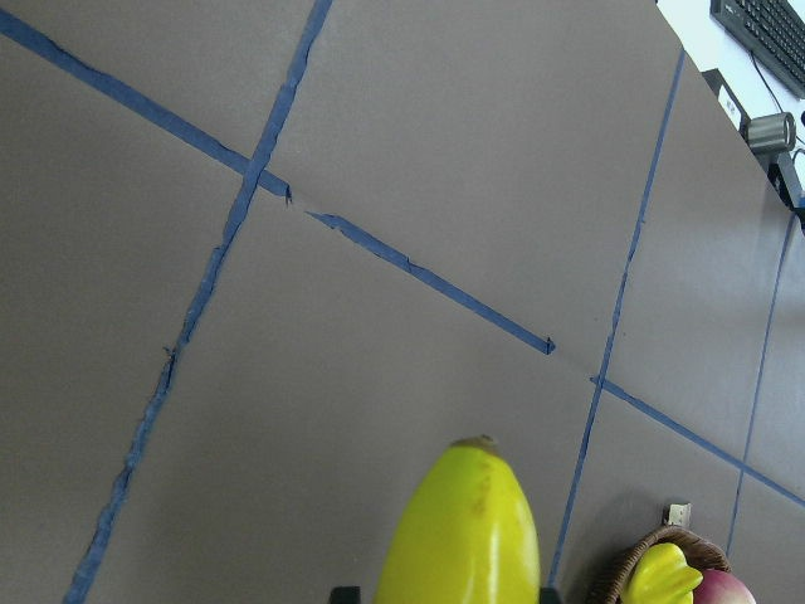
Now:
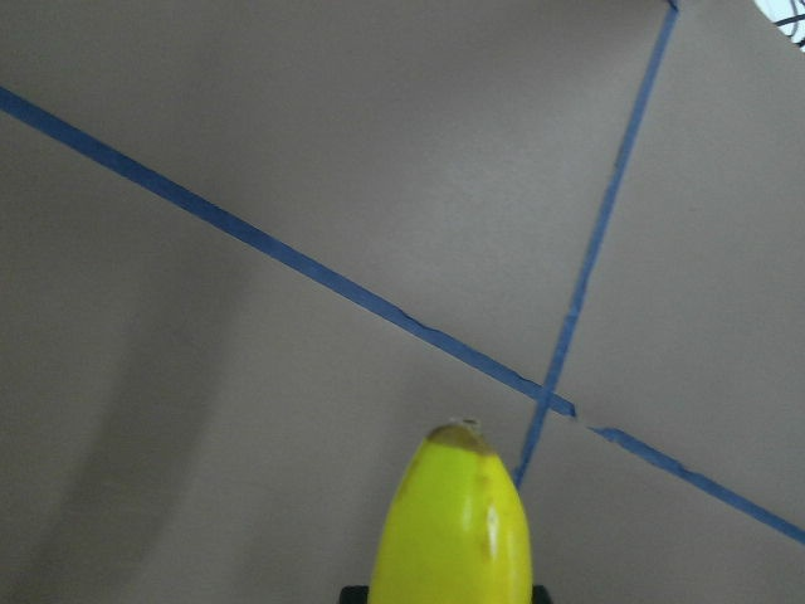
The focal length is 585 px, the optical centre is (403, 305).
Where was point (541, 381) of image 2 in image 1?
[249, 154]
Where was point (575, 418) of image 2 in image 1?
[291, 200]
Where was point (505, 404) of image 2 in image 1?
[202, 175]
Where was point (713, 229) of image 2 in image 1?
[450, 23]
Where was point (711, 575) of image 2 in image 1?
[436, 366]
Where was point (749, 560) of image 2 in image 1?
[473, 354]
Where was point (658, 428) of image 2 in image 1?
[385, 221]
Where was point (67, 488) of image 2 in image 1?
out of view
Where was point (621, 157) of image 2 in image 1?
out of view
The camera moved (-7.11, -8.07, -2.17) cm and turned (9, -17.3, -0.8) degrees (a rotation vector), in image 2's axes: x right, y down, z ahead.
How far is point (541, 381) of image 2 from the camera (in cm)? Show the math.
Match in image 1: (249, 154)
Lens distortion: small
Without the rotation = (249, 154) rotated by (-9, 17.3, 0.8) degrees = (432, 252)
Parallax in y = 252 - 381 = -129 px
Pixels from centre = 252 - 305 = -53 px
Depth = (focal length × move down - pixels from centre × move ahead) / parallax = (585 × (-8.07) - (-53) × (-2.17)) / (-129) = (-4720.95 - 115.01) / (-129) = -4835.96 / (-129) = 37.5 cm
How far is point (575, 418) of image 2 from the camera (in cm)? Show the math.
Match in image 1: (291, 200)
Lens distortion: small
Without the rotation = (291, 200) rotated by (-9, 17.3, 0.8) degrees = (471, 294)
Parallax in y = 294 - 418 = -124 px
Pixels from centre = 294 - 305 = -11 px
Depth = (focal length × move down - pixels from centre × move ahead) / parallax = (585 × (-8.07) - (-11) × (-2.17)) / (-124) = (-4720.95 - 23.87) / (-124) = -4744.82 / (-124) = 38.3 cm
